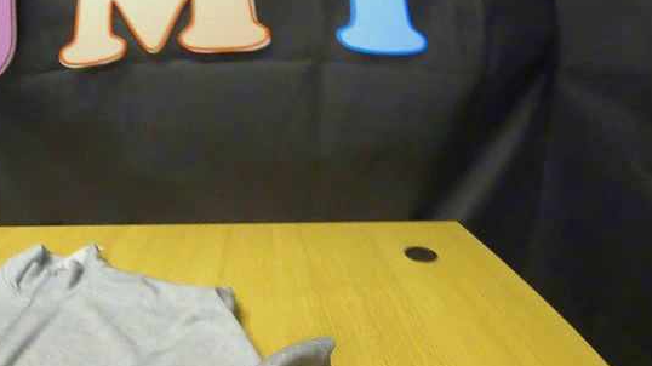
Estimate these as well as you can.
> Which object has the greater depth, the light wooden table at pixel (472, 362) or the surface at (120, 186)?
the surface at (120, 186)
> what's the real distance the surface at (39, 226) to the light wooden table at pixel (472, 362)
In inches, please.
32.5 in
> Depth estimate for the surface at (62, 187), please. In inches, please.
25.2 in
> Need the farther of the surface at (436, 75) and the surface at (120, 21) from the camera.
the surface at (436, 75)
